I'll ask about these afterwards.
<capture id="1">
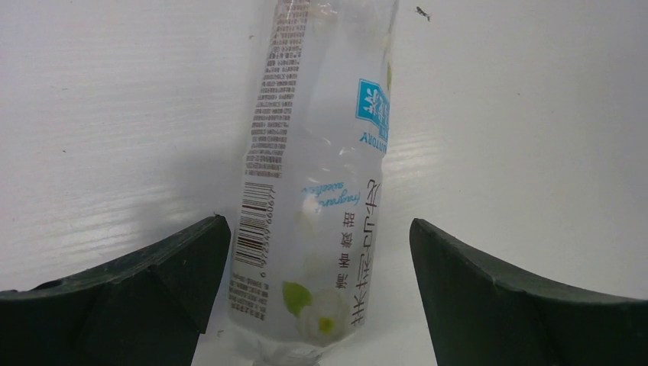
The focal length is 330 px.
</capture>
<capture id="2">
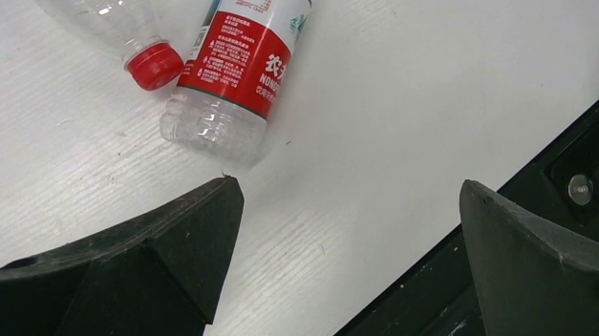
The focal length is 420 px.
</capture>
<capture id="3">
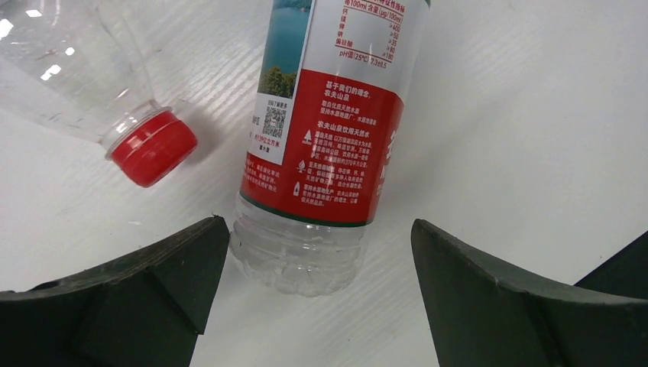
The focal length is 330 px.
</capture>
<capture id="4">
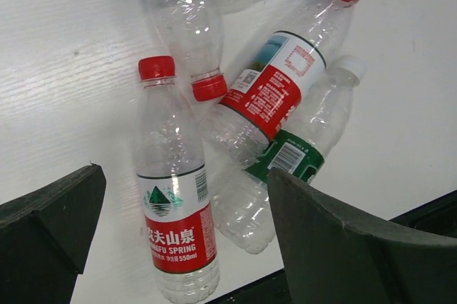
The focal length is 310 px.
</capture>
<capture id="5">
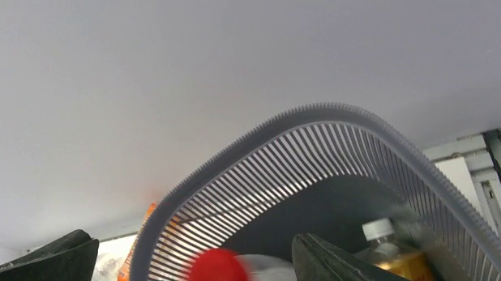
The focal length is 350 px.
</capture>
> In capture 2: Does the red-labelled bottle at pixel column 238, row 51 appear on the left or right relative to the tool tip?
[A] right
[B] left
B
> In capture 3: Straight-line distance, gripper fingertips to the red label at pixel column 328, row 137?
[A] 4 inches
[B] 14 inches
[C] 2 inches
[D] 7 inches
C
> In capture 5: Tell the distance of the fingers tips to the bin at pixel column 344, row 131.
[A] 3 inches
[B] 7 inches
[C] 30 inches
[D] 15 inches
B
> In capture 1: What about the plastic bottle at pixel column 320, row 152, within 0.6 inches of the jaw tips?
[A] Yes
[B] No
B
